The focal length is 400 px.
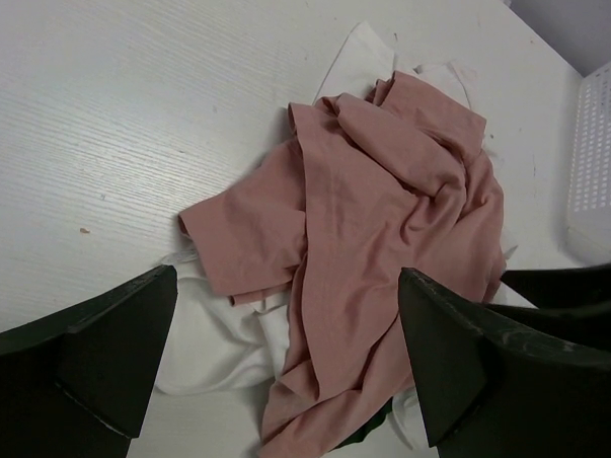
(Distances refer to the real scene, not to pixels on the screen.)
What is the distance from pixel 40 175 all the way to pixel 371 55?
35.7cm

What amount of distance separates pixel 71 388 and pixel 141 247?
25.2cm

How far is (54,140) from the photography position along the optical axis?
0.293 m

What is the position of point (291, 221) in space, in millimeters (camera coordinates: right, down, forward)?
(-12, -6, 331)

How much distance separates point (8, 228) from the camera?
0.903ft

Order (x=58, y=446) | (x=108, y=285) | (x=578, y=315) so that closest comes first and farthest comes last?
(x=58, y=446) < (x=578, y=315) < (x=108, y=285)

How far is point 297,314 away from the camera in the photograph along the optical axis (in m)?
0.326

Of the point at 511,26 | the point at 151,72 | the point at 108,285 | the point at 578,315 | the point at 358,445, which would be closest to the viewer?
the point at 578,315

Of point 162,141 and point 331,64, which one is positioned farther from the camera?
point 331,64

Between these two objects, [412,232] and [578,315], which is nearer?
[578,315]

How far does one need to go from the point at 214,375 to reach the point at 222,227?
5.13 inches

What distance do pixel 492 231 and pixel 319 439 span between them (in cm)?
26.3

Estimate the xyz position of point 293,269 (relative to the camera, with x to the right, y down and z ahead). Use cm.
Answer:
(-1.0, 3.4, 33.4)

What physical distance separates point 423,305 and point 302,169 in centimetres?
25.1

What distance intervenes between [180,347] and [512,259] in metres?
0.475

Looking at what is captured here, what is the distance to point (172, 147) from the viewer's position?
338 mm

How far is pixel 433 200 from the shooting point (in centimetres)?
37.7

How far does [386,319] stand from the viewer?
0.356 meters

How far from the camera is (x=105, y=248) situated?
0.306 metres

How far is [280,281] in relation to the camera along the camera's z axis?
1.076ft

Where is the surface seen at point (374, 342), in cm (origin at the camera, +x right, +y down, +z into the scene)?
(6.1, 10.1, 35.1)

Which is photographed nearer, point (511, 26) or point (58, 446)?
point (58, 446)

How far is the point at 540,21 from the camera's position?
65.8 cm
